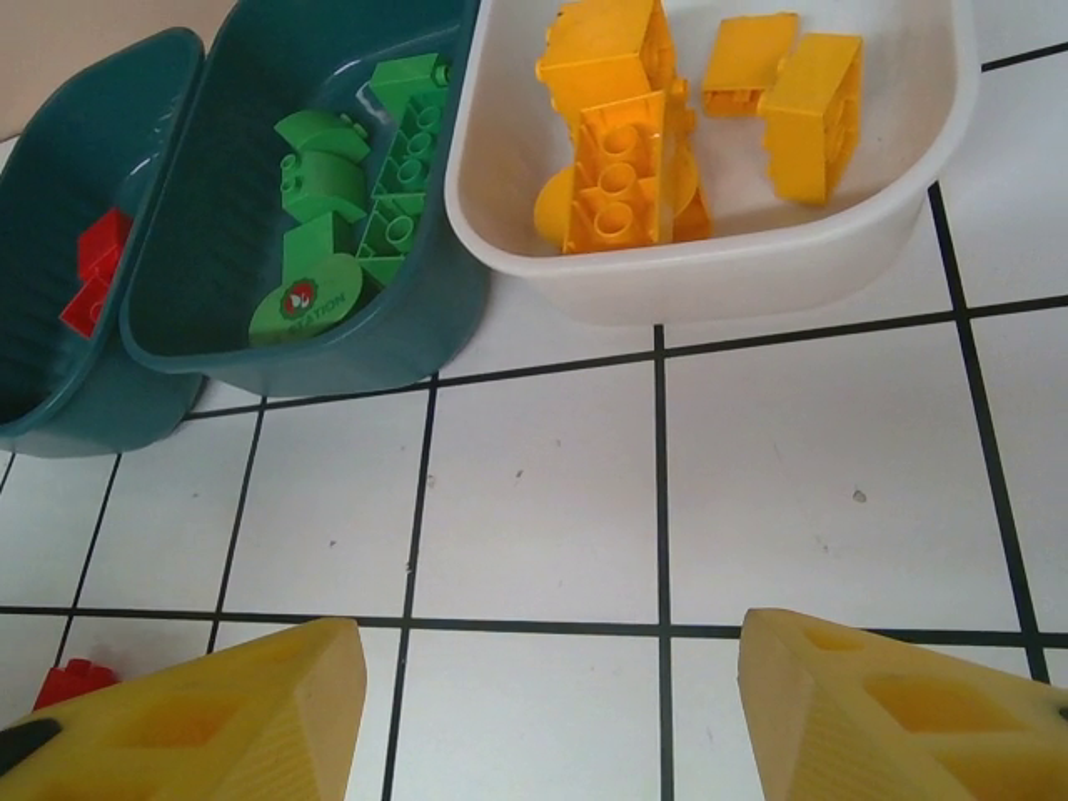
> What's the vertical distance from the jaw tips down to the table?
5.2 in
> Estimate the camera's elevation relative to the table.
8.8 in
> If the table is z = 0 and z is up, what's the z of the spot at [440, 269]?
2.0 in
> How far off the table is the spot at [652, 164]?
2.0 in
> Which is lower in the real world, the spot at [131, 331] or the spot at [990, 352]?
the spot at [990, 352]
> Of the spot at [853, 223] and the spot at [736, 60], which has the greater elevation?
the spot at [853, 223]
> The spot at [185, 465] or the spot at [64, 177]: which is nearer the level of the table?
the spot at [185, 465]
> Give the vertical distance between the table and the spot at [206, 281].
1.4 in
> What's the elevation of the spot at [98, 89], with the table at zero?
2.3 in
